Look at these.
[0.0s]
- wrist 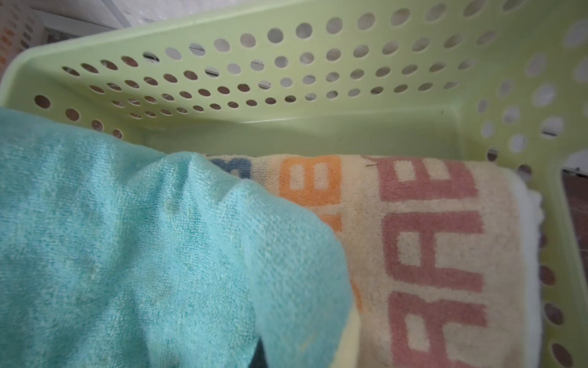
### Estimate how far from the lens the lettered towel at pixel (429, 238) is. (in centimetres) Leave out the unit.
10.1

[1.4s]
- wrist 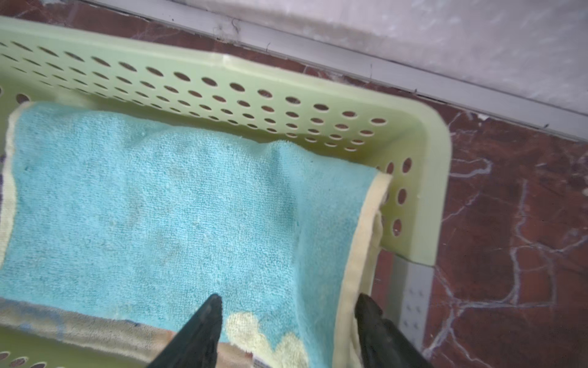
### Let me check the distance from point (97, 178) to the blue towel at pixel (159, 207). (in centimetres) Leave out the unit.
4.4

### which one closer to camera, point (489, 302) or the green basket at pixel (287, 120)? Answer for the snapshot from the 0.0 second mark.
point (489, 302)

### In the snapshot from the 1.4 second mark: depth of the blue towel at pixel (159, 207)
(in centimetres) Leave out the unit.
13.7

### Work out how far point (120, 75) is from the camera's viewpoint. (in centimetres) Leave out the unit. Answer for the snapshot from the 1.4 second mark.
12.1

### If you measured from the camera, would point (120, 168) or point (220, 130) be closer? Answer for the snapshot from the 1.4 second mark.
point (120, 168)

